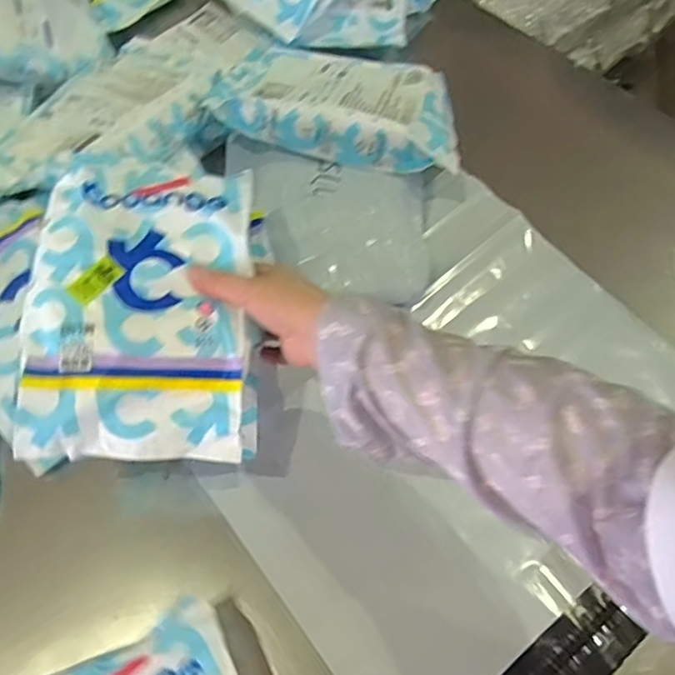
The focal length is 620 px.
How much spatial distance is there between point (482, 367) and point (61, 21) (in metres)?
0.699

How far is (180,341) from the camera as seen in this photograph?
1.576 ft

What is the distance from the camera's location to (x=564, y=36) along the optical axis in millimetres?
1825

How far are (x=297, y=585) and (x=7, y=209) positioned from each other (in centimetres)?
48.0

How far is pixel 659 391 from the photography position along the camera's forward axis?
633mm

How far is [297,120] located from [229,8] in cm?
29.2

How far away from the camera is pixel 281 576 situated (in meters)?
0.527

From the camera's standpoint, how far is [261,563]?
0.531 metres

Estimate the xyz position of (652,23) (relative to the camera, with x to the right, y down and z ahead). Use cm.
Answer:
(108.3, -108.0, 212.4)

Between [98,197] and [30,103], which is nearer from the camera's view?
[98,197]

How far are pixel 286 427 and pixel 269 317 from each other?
0.499ft

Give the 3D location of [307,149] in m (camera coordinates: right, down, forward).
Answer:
(-0.033, -0.207, 0.678)

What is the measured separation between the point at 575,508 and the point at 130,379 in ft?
1.052

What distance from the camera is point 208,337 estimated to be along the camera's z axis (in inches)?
19.14

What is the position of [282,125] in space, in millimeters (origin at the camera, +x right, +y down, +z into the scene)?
(-59, -226, 658)

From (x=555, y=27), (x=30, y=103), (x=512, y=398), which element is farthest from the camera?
(x=555, y=27)

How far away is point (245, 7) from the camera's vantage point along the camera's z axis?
2.559 ft

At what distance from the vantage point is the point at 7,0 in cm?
71.6

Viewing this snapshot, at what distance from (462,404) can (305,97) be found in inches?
16.92

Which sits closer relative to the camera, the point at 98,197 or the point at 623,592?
the point at 623,592

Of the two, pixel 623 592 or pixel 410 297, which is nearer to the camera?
pixel 623 592

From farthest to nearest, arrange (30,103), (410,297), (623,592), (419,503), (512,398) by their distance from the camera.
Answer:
(30,103)
(410,297)
(419,503)
(512,398)
(623,592)

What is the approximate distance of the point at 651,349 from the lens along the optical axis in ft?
2.123
